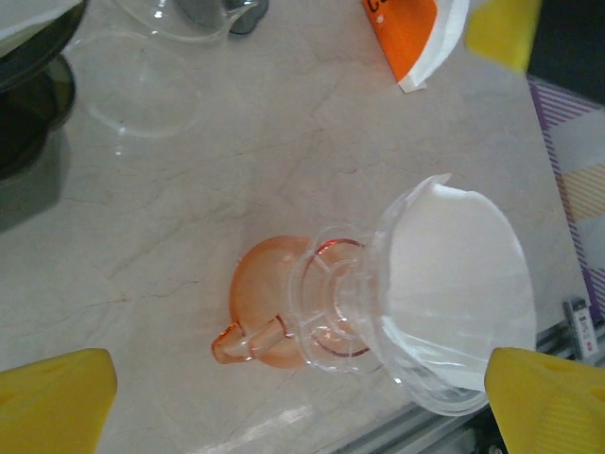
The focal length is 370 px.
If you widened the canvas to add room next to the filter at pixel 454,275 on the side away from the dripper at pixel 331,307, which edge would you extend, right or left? right
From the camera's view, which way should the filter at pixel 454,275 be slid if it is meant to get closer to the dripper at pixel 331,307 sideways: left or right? left
